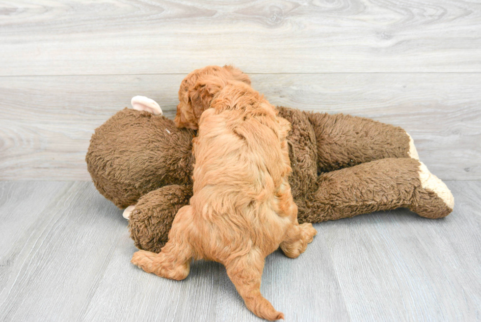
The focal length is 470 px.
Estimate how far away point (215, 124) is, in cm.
63.9
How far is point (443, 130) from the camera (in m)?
0.863
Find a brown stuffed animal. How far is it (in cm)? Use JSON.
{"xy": [315, 176], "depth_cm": 77.4}
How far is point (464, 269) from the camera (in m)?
0.683
